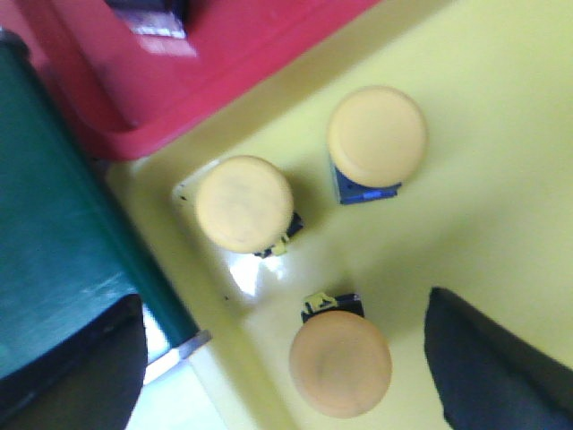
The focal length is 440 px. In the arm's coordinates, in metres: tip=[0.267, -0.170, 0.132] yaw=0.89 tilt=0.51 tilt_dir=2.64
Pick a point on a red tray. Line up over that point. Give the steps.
Red tray: at (130, 91)
Where the gripper would land: (314, 300)
Error right in the picture: about -0.103 m
Error up in the picture: about 0.118 m
Picture right, in the arm's axes = (cos(yaw), sin(yaw)) = (cos(0.89), sin(0.89)) = (0.629, 0.777)
Picture up, in the arm's axes = (-sin(yaw), cos(yaw)) = (-0.777, 0.629)
Move = error right * picture right + error up * picture up = -0.103 * (0.629, 0.777) + 0.118 * (-0.777, 0.629) = (-0.156, -0.006) m
Goal = tip + move = (0.267, -0.170) + (-0.156, -0.006) = (0.111, -0.176) m
Distance to move = sqrt((-0.156)^2 + (-0.006)^2) = 0.156 m
Lined up to begin with (within 0.02 m)? 0.156 >= 0.02, so no
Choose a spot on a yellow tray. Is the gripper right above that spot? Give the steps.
Yellow tray: at (478, 226)
Where the gripper would land: (314, 300)
Error right in the picture: about 0.086 m
Error up in the picture: about 0.035 m
Picture right, in the arm's axes = (cos(yaw), sin(yaw)) = (cos(0.89), sin(0.89)) = (0.629, 0.777)
Picture up, in the arm's axes = (-sin(yaw), cos(yaw)) = (-0.777, 0.629)
Move = error right * picture right + error up * picture up = 0.086 * (0.629, 0.777) + 0.035 * (-0.777, 0.629) = (0.027, 0.089) m
Goal = tip + move = (0.267, -0.170) + (0.027, 0.089) = (0.294, -0.081) m
Distance to move = sqrt(0.027^2 + 0.089^2) = 0.093 m
Lined up (within 0.02 m)? 0.093 >= 0.02, so no
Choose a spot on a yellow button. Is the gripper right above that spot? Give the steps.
Yellow button: at (377, 129)
Where the gripper would land: (314, 300)
Error right in the picture: about 0.029 m
Error up in the picture: about 0.066 m
Picture right, in the arm's axes = (cos(yaw), sin(yaw)) = (cos(0.89), sin(0.89)) = (0.629, 0.777)
Picture up, in the arm's axes = (-sin(yaw), cos(yaw)) = (-0.777, 0.629)
Move = error right * picture right + error up * picture up = 0.029 * (0.629, 0.777) + 0.066 * (-0.777, 0.629) = (-0.033, 0.064) m
Goal = tip + move = (0.267, -0.170) + (-0.033, 0.064) = (0.234, -0.106) m
Distance to move = sqrt((-0.033)^2 + 0.064^2) = 0.072 m
Lined up (within 0.02 m)? 0.072 >= 0.02, so no
